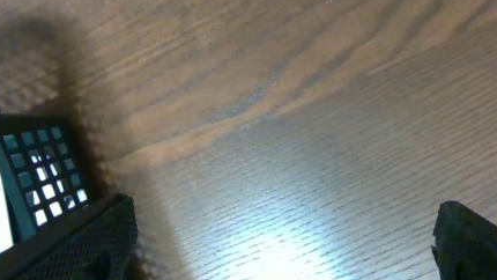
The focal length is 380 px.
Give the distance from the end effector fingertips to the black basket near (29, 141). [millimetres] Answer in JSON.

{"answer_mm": 216}

